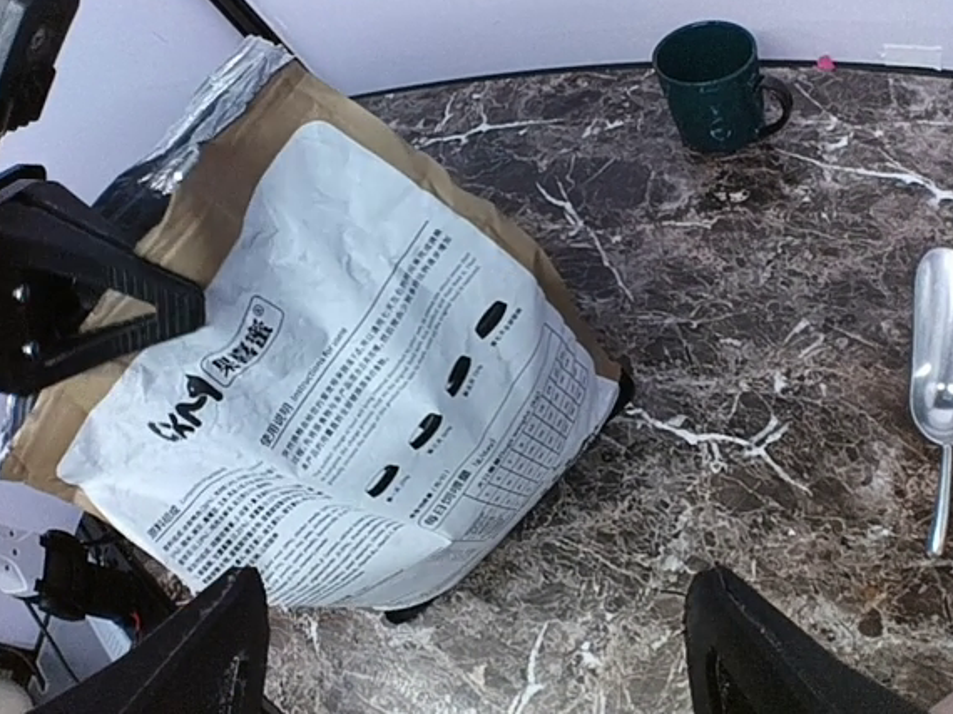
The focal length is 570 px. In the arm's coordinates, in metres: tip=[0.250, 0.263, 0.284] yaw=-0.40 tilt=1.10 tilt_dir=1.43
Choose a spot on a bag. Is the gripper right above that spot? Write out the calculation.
Bag: pixel (395, 375)
Where the gripper would land: (680, 625)
Error right in the image ≈ -0.071 m
Error up in the image ≈ 0.095 m
Image right, in the arm's axes = (cos(yaw), sin(yaw)) = (cos(-0.40), sin(-0.40)) = (0.921, -0.389)
Image up, in the arm's axes = (-sin(yaw), cos(yaw)) = (0.389, 0.921)
Move = error right × image right + error up × image up = -0.071 × (0.921, -0.389) + 0.095 × (0.389, 0.921) = (-0.028, 0.115) m
Target = tip + move = (0.250, 0.263) + (-0.028, 0.115) = (0.222, 0.378) m
Distance to move = √((-0.028)² + 0.115²) = 0.118 m
Lined up (within 0.02 m)? 0.118 ≥ 0.02, so no
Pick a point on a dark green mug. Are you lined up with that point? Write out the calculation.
Dark green mug: pixel (714, 86)
Where the gripper would land: (680, 625)
Error right in the image ≈ 0.109 m
Error up in the image ≈ 0.351 m
Image right, in the arm's axes = (cos(yaw), sin(yaw)) = (cos(-0.40), sin(-0.40)) = (0.921, -0.389)
Image up, in the arm's axes = (-sin(yaw), cos(yaw)) = (0.389, 0.921)
Move = error right × image right + error up × image up = 0.109 × (0.921, -0.389) + 0.351 × (0.389, 0.921) = (0.237, 0.281) m
Target = tip + move = (0.250, 0.263) + (0.237, 0.281) = (0.487, 0.544) m
Distance to move = √(0.237² + 0.281²) = 0.368 m
Lined up (within 0.02 m)? 0.368 ≥ 0.02, so no
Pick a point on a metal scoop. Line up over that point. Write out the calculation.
Metal scoop: pixel (952, 380)
Where the gripper would land: (680, 625)
Error right in the image ≈ 0.189 m
Error up in the image ≈ 0.097 m
Image right, in the arm's axes = (cos(yaw), sin(yaw)) = (cos(-0.40), sin(-0.40)) = (0.921, -0.389)
Image up, in the arm's axes = (-sin(yaw), cos(yaw)) = (0.389, 0.921)
Move = error right × image right + error up × image up = 0.189 × (0.921, -0.389) + 0.097 × (0.389, 0.921) = (0.212, 0.016) m
Target = tip + move = (0.250, 0.263) + (0.212, 0.016) = (0.462, 0.279) m
Distance to move = √(0.212² + 0.016²) = 0.213 m
Lined up before the move (within 0.02 m)? 0.213 ≥ 0.02, so no
